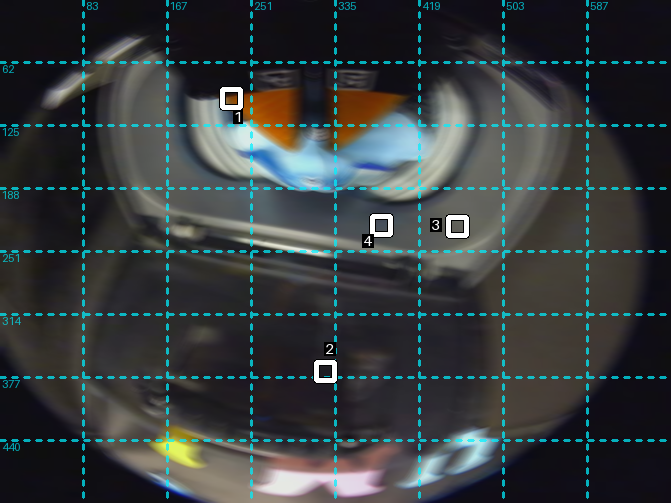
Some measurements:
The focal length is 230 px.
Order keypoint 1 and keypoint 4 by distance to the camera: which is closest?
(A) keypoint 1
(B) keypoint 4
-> A
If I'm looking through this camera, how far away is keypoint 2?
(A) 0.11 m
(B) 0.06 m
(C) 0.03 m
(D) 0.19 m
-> D
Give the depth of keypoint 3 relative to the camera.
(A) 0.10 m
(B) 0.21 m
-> B
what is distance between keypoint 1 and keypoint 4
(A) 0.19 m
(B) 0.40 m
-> A
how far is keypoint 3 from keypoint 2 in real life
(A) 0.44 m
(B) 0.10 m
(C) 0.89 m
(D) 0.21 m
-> D
